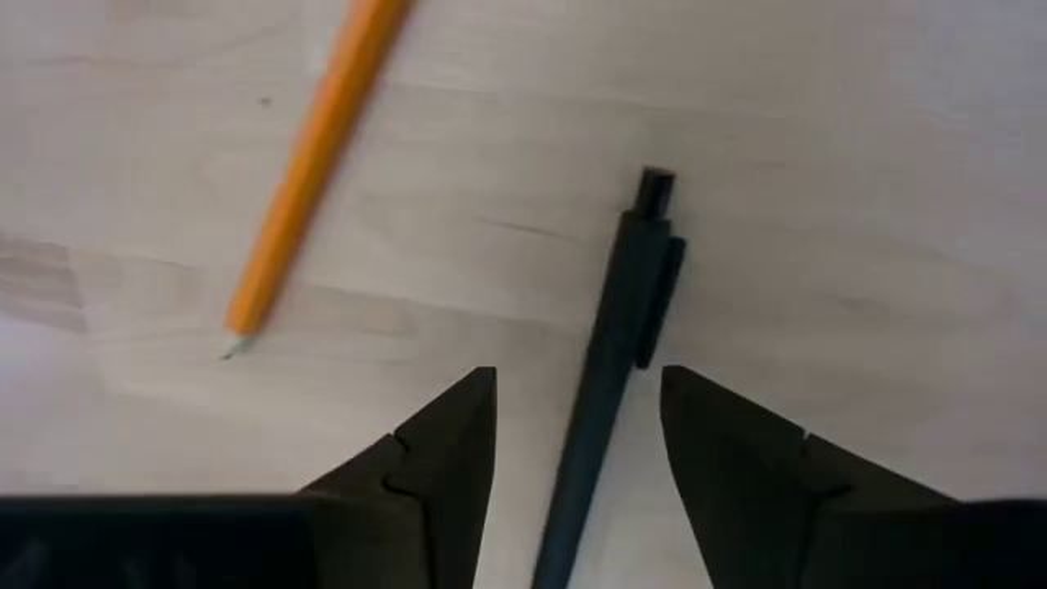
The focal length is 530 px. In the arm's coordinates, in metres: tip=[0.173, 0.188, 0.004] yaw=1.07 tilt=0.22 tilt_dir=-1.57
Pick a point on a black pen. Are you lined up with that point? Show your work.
Black pen: pixel (609, 360)
Where the gripper would land: (582, 356)
Offset right in the image ≈ 0.005 m
Offset up in the image ≈ 0.001 m
Image right, in the arm's axes = (cos(yaw), sin(yaw)) = (cos(1.07), sin(1.07)) = (0.480, 0.877)
Image up, in the arm's axes = (-sin(yaw), cos(yaw)) = (-0.877, 0.480)
Move = offset right × image right + offset up × image up = 0.005 × (0.480, 0.877) + 0.001 × (-0.877, 0.480) = (0.002, 0.005) m
New position = tip + move = (0.173, 0.188) + (0.002, 0.005) = (0.175, 0.193) m
Length of the move = √(0.002² + 0.005²) = 0.005 m
Lined up (within 0.02 m)? 0.005 < 0.02, so yes
